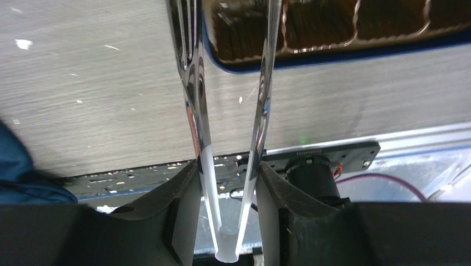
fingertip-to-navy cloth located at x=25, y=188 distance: 297 millimetres
